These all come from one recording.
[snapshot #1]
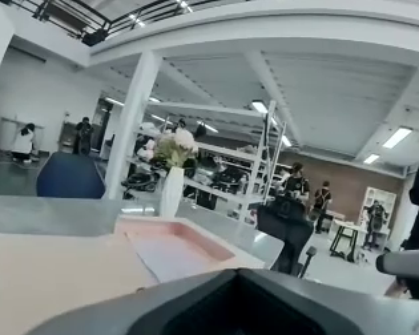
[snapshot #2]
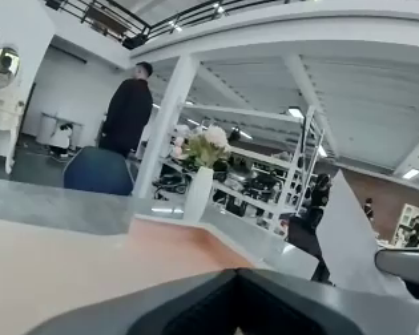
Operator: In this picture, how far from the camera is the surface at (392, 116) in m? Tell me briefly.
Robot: It's roughly 2.45 metres from the lens.
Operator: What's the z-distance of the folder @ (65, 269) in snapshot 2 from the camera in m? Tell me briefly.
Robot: Depth: 0.27 metres.
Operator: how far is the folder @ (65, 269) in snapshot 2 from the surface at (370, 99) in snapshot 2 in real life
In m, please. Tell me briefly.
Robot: 3.60 metres
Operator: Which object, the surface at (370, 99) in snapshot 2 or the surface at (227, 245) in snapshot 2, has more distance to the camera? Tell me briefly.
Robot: The surface at (370, 99) in snapshot 2 is further away.
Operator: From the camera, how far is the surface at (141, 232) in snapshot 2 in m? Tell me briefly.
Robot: That's 0.47 metres.
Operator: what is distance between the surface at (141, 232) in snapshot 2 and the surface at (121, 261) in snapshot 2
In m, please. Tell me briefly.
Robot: Estimated: 0.12 metres.
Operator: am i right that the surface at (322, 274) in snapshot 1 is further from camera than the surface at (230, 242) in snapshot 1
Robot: yes
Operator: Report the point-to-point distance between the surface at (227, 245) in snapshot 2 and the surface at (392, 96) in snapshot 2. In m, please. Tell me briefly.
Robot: Roughly 3.18 metres in a straight line.
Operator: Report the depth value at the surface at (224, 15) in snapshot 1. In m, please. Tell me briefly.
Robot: Looks like 2.01 metres.
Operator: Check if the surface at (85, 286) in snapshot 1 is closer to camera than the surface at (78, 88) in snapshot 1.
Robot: yes
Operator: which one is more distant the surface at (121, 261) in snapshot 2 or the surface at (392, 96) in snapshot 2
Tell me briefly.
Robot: The surface at (392, 96) in snapshot 2 is the farther one.
